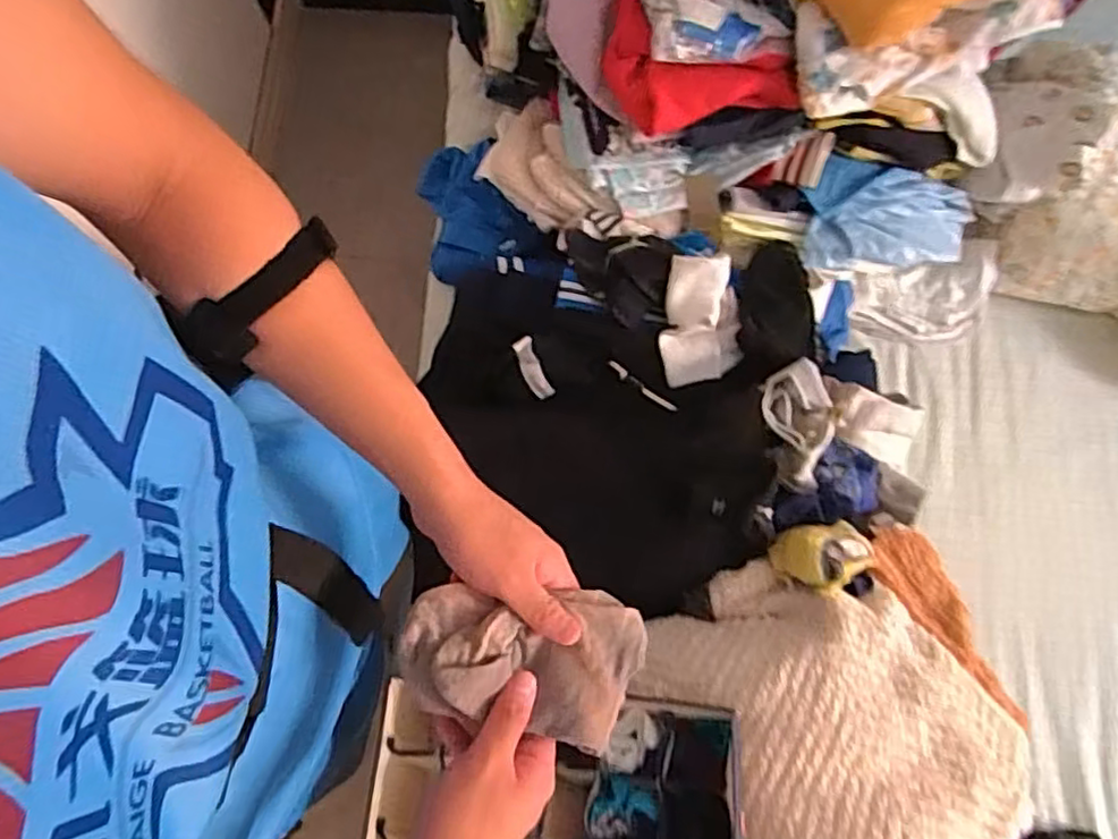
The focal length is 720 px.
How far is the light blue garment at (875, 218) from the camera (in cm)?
87.6
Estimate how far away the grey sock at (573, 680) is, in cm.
44.0
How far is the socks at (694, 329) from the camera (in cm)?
81.8
